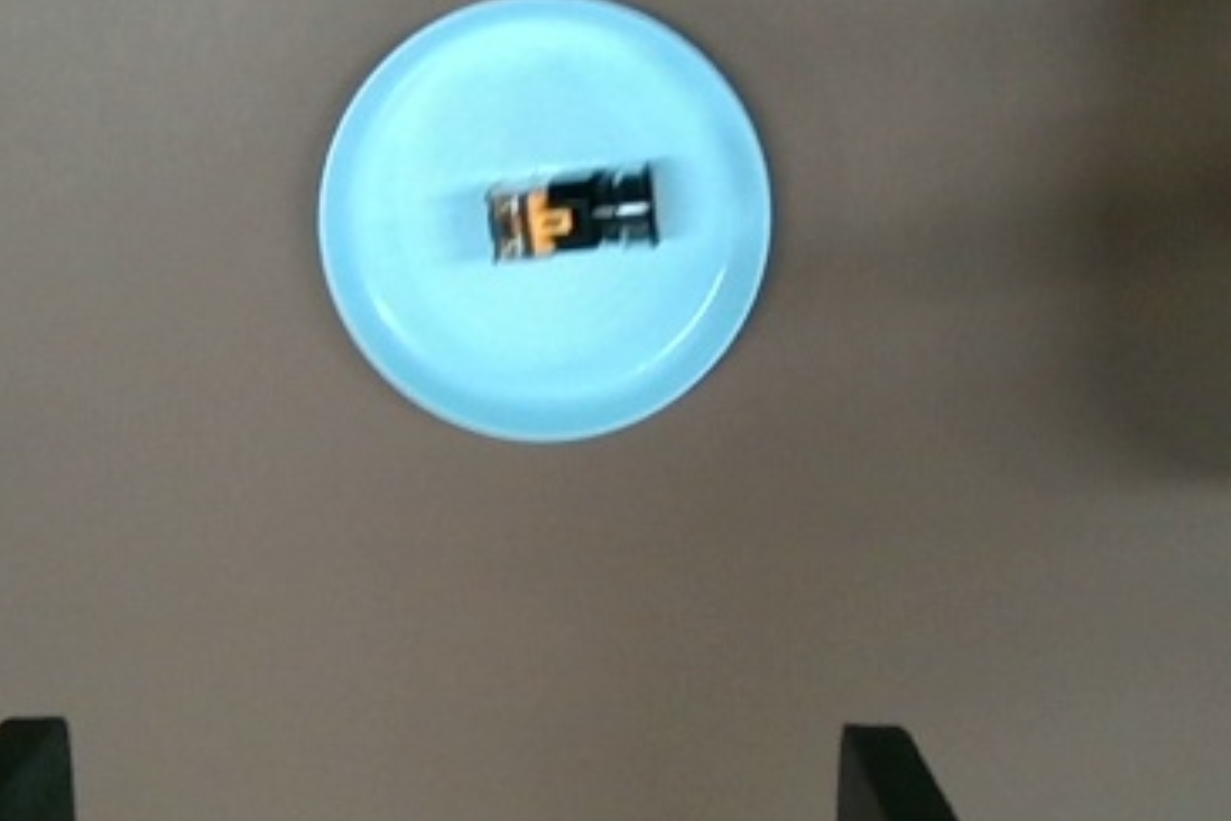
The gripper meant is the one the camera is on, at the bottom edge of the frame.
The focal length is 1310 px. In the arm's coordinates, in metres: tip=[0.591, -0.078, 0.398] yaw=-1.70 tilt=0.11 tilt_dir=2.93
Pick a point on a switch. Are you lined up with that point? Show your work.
Switch: at (576, 217)
Going straight down, the gripper lands at: (522, 267)
Gap right in the picture ≈ 0.022 m
Gap up in the picture ≈ 0.026 m
Picture right, in the arm's axes = (cos(yaw), sin(yaw)) = (cos(-1.70), sin(-1.70)) = (-0.129, -0.992)
Picture up, in the arm's axes = (-sin(yaw), cos(yaw)) = (0.992, -0.129)
Move = gap right × picture right + gap up × picture up = 0.022 × (-0.129, -0.992) + 0.026 × (0.992, -0.129) = (0.023, -0.025) m
Goal = tip + move = (0.591, -0.078) + (0.023, -0.025) = (0.614, -0.103) m
Length of the move = √(0.023² + (-0.025)²) = 0.034 m
Lined up (within 0.02 m)? 0.034 ≥ 0.02, so no
